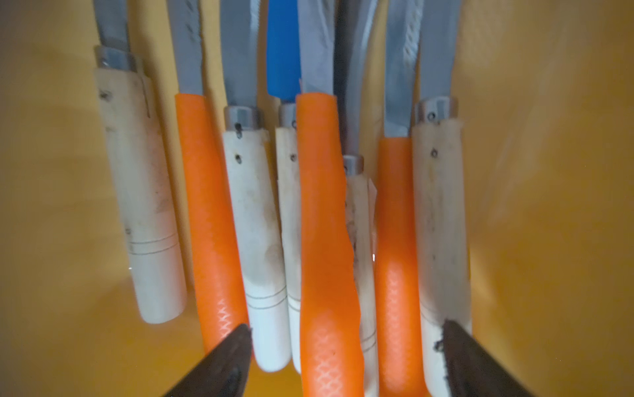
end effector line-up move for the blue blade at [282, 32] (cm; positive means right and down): (-2, -11)
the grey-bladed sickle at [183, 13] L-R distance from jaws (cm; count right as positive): -7
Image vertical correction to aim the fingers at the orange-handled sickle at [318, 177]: up
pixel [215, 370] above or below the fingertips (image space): below
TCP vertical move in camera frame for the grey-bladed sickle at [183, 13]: up
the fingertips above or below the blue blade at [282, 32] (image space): below
